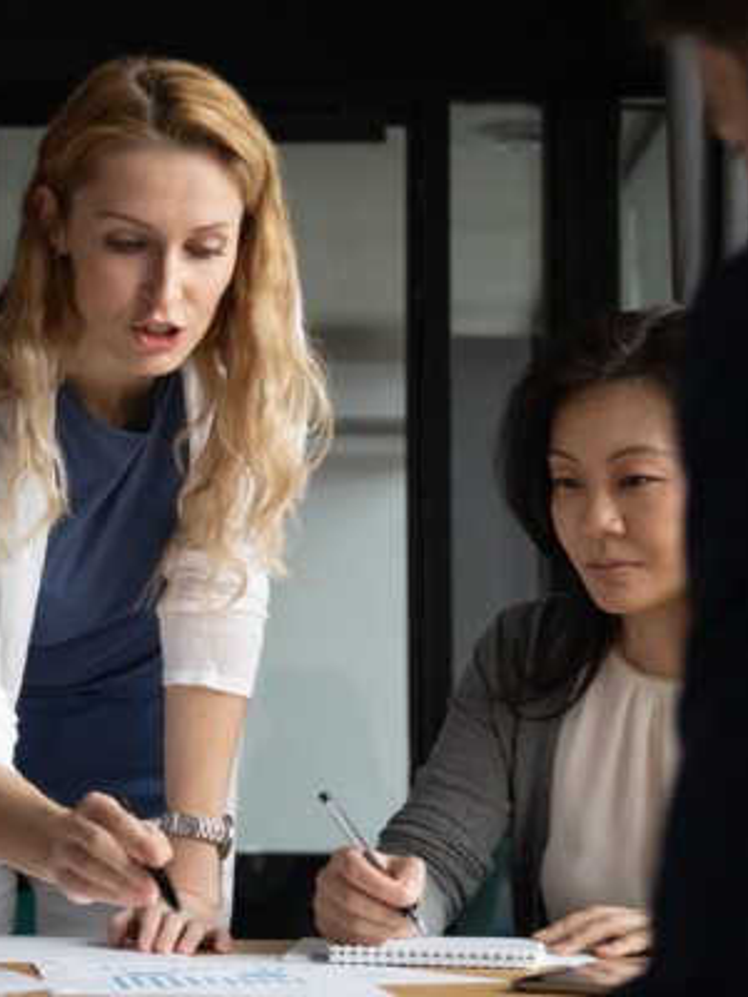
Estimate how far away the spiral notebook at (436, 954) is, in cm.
149.4
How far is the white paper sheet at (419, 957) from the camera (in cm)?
152.4
